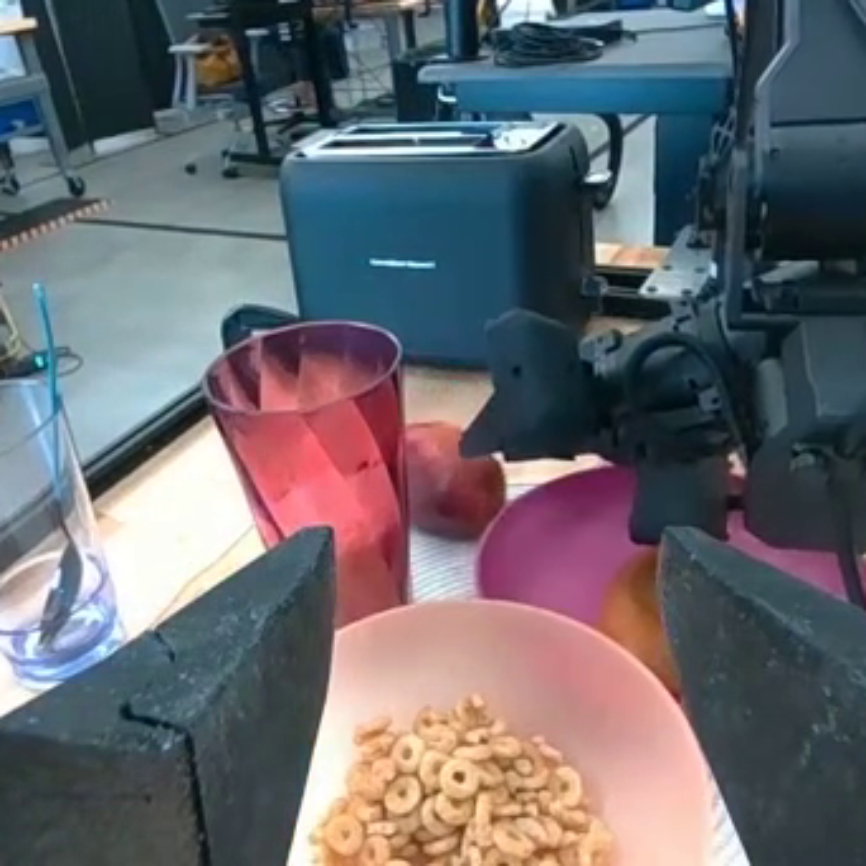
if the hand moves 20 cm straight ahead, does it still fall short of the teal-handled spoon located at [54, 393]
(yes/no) Yes.
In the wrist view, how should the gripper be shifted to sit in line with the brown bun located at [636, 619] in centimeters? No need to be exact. Right: 9 cm / down: 18 cm.
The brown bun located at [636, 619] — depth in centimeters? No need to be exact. Approx. 40 cm.
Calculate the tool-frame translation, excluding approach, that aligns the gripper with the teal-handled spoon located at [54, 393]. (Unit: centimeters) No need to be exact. Left: 19 cm / down: 7 cm.
